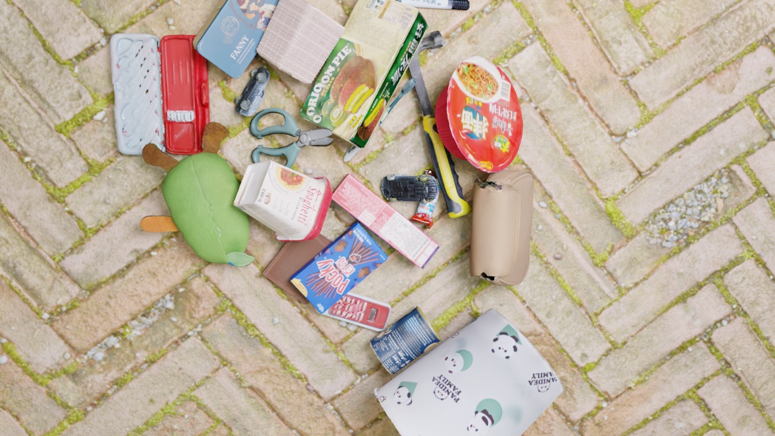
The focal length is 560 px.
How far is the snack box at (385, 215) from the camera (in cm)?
98.7
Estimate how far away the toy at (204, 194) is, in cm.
94.3
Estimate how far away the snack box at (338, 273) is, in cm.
98.0
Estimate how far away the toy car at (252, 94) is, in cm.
95.3
